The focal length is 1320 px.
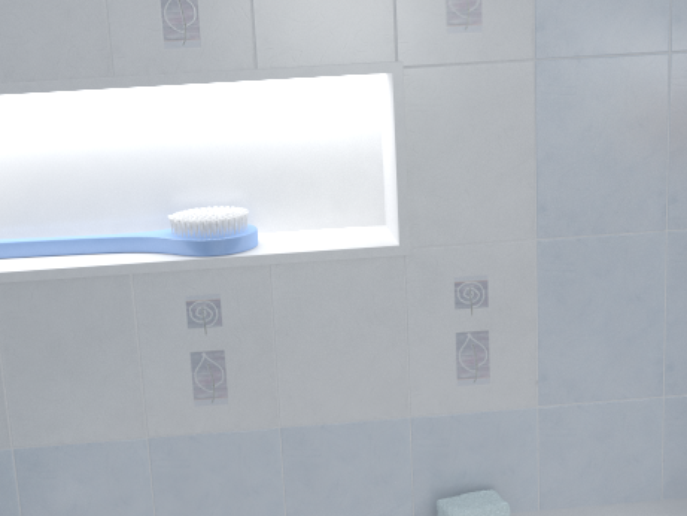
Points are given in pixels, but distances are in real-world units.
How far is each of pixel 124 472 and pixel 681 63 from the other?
4.25ft

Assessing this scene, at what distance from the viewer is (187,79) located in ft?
7.77

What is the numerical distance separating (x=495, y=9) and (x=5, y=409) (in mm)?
1164

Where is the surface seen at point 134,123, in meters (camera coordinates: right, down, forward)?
(-0.40, -0.26, 2.57)

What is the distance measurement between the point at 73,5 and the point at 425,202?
28.2 inches

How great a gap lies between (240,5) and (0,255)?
2.18ft

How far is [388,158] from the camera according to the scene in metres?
2.55

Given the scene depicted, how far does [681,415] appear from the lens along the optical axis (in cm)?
260

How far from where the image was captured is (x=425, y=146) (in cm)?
244

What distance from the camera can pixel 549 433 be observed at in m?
2.58

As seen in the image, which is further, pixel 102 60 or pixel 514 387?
pixel 514 387

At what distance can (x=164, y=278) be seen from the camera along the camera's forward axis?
245cm

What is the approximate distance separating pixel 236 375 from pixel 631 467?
0.81 meters

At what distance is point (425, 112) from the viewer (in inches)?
95.6

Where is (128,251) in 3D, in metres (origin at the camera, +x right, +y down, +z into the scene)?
(-0.41, -0.01, 2.52)

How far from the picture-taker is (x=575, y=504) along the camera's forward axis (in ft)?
8.60

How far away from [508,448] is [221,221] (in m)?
0.72

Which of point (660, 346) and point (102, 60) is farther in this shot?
point (660, 346)

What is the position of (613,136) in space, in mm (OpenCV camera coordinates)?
(502, -225, 2471)

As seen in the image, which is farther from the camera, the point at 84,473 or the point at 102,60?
the point at 84,473

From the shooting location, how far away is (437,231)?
2477mm
